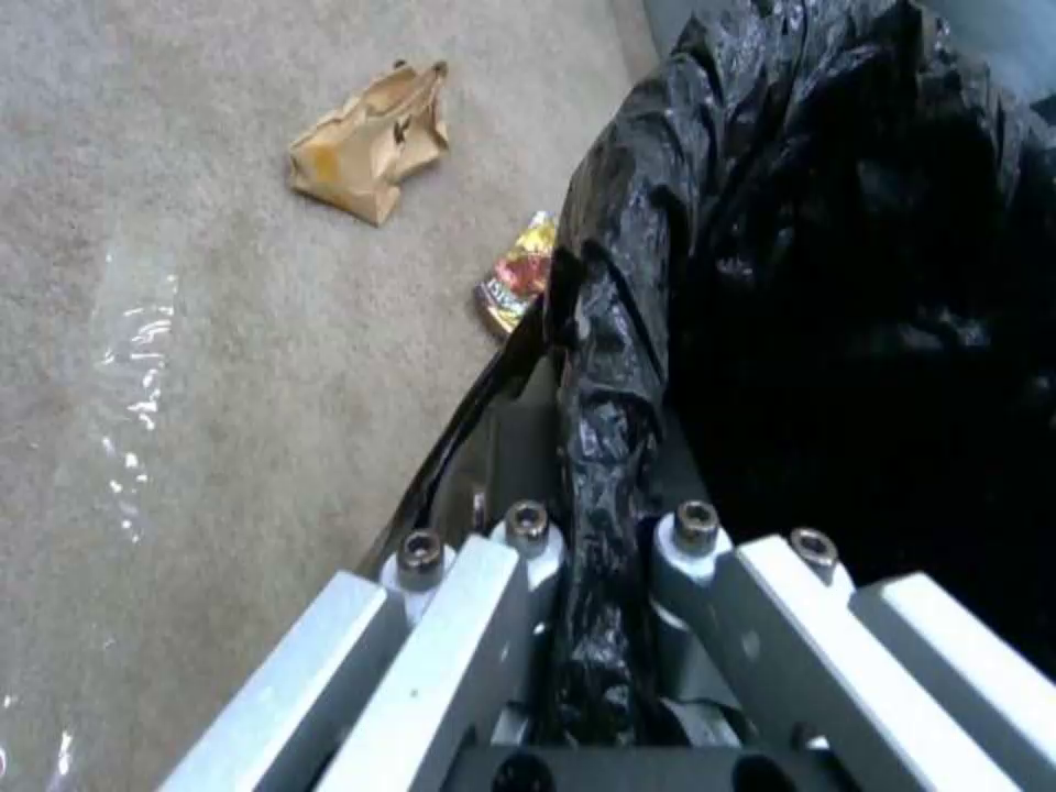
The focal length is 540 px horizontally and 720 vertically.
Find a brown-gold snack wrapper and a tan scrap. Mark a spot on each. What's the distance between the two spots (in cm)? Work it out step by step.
Brown-gold snack wrapper: pixel (516, 275), depth ≈ 57.9 cm
Tan scrap: pixel (370, 142), depth ≈ 50.1 cm
Gap in the image plane ≈ 15.8 cm
Depth gap = 57.9 − 50.1 = 7.8 cm
Total distance = √(gap in the image plane² + depth gap²) = √(15.8² + 7.8²) = 17.6 cm
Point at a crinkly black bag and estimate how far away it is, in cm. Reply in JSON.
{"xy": [837, 275], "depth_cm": 18.3}
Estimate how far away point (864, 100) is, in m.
0.16
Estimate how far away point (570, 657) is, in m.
0.08
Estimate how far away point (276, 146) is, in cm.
48.2
